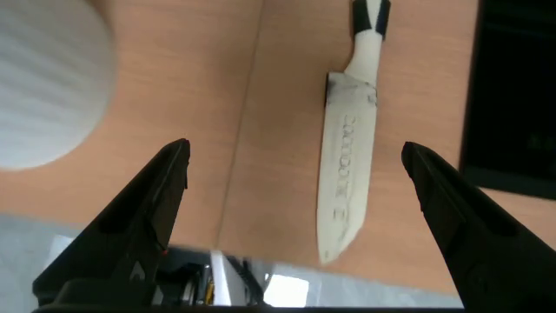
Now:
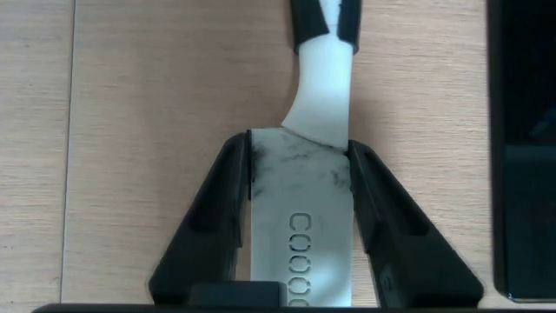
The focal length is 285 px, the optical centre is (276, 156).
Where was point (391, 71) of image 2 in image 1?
[414, 59]
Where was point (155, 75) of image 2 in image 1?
[289, 42]
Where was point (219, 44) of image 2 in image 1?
[324, 32]
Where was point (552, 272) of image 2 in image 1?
[488, 177]
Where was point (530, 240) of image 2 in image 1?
[479, 158]
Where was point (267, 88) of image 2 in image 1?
[346, 57]
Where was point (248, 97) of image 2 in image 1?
[336, 61]
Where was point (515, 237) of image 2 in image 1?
[471, 156]
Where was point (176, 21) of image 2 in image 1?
[303, 17]
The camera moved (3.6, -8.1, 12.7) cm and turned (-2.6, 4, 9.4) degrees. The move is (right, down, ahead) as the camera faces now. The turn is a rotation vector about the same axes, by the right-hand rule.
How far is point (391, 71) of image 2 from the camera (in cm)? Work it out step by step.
Same point in image 1: (414, 59)
Lens distortion: small
Without the rotation = (414, 59) rotated by (2.6, -4, -9.4) degrees = (374, 28)
Shift in y = 28 - 71 = -43 px
Pixels from centre = 28 - 156 = -128 px
Depth = (focal length * move down - pixels from centre * move ahead) / shift = (285 * (-8.1) - (-128) * 12.7) / (-43) = (-2308.5 - (-1625.6)) / (-43) = -682.9 / (-43) = 15.9 cm
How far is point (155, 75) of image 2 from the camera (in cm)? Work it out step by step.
Same point in image 1: (289, 42)
Lens distortion: small
Without the rotation = (289, 42) rotated by (2.6, -4, -9.4) degrees = (249, 28)
Shift in x = 249 - 155 = 94 px
Pixels from centre = 249 - 276 = -27 px
Depth = (focal length * move right - pixels from centre * move ahead) / shift = (285 * 3.6 - (-27) * 12.7) / 94 = (1026 - (-342.9)) / 94 = 1368.9 / 94 = 14.6 cm
